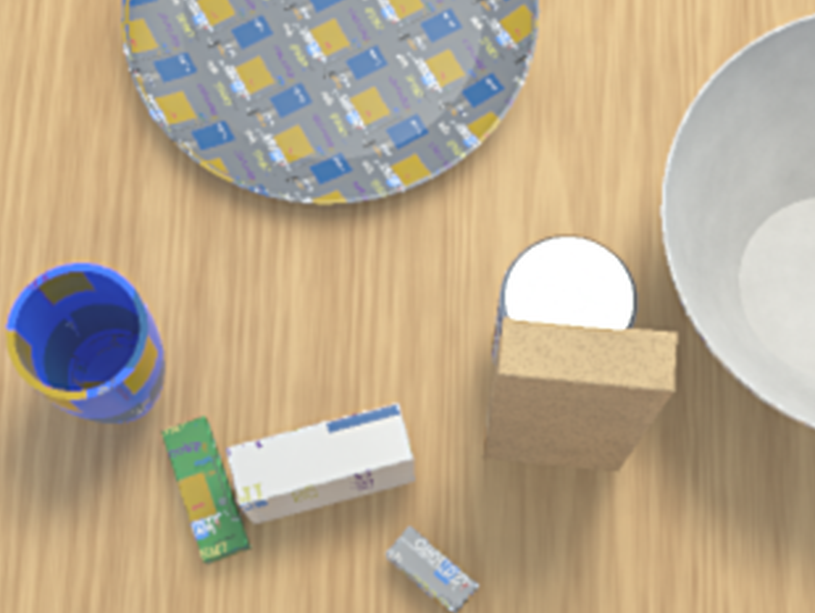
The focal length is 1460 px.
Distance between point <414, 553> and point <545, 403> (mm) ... 156 millimeters
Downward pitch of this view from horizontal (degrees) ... 73 deg
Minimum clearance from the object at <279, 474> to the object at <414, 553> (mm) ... 28 millimeters
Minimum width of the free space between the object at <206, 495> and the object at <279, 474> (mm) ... 6 millimeters
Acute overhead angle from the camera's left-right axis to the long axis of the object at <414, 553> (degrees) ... 41 deg
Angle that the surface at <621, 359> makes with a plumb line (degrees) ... 90 deg
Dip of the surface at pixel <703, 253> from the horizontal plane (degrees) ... 58 deg
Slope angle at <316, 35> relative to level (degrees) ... 0 deg
